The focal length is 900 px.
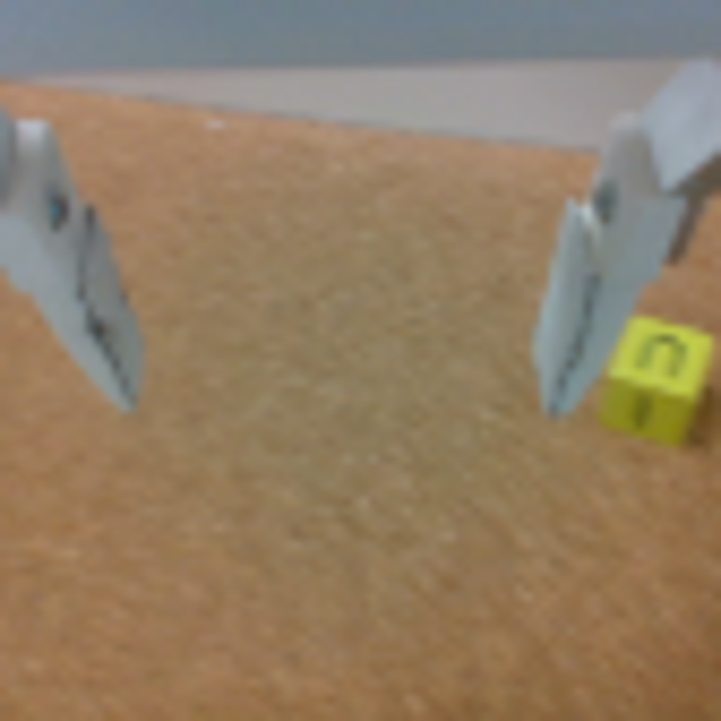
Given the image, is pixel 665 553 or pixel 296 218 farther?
pixel 296 218

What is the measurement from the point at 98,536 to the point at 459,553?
0.15m

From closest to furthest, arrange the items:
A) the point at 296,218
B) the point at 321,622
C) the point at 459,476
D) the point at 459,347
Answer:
the point at 321,622, the point at 459,476, the point at 459,347, the point at 296,218

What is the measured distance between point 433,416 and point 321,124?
0.24 metres

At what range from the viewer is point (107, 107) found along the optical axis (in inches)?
23.05

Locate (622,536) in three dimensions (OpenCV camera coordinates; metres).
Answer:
(0.100, 0.069, 0.357)

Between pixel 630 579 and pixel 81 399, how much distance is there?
0.26 meters

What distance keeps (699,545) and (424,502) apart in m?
0.11

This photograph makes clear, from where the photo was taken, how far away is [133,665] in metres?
0.34

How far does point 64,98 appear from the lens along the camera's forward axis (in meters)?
0.60

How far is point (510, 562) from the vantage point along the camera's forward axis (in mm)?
354

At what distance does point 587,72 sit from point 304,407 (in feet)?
0.84

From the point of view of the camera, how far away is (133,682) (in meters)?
0.34

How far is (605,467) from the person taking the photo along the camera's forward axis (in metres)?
0.38

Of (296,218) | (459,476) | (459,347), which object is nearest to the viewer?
(459,476)

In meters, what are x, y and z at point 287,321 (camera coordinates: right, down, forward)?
(-0.041, -0.020, 0.449)

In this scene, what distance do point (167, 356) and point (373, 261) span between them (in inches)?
4.58

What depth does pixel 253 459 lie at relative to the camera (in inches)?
15.60

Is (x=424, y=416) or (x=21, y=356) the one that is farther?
(x=21, y=356)

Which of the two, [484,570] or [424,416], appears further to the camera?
[424,416]

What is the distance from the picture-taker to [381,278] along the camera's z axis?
18.23 inches

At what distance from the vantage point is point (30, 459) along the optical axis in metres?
0.41

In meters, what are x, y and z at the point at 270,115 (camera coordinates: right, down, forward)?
(-0.062, -0.155, 0.568)
